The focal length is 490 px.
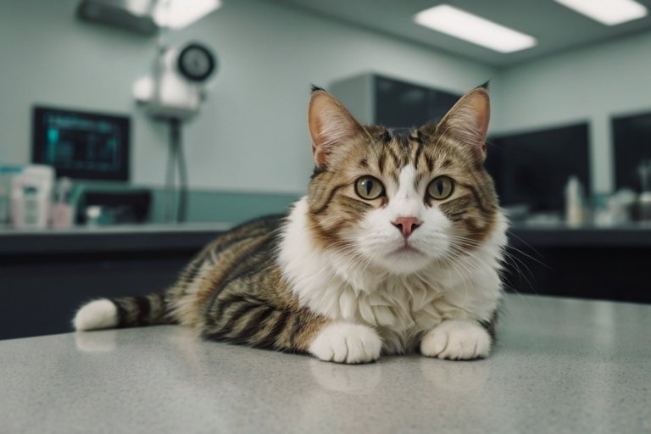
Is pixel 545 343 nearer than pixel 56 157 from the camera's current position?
Yes

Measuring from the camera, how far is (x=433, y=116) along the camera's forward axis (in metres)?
4.25

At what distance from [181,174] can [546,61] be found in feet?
12.8

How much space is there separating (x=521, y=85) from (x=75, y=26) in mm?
4344

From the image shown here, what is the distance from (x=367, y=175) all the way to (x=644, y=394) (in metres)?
0.45

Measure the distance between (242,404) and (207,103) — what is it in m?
3.09

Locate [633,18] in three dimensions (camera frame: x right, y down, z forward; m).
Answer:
(2.54, -1.64, 4.05)

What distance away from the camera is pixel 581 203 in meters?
3.67

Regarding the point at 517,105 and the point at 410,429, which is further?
the point at 517,105

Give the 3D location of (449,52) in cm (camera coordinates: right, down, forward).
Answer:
(124, -163, 490)

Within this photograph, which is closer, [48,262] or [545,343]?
[545,343]

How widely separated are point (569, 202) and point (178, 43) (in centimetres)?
304

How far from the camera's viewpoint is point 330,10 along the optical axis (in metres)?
3.90

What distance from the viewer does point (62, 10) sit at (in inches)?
108

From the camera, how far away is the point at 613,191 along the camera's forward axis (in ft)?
14.7

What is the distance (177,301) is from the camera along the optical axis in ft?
3.61

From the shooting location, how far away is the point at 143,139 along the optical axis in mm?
3066

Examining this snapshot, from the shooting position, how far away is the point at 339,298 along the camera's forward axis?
0.77 metres

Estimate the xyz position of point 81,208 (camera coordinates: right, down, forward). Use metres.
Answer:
(-1.28, -0.04, 2.58)

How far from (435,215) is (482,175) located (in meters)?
0.17

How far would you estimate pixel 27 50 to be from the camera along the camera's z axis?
266cm

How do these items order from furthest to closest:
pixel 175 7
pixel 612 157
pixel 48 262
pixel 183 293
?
pixel 612 157, pixel 175 7, pixel 48 262, pixel 183 293

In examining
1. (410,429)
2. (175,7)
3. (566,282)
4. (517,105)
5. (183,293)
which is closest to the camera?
(410,429)
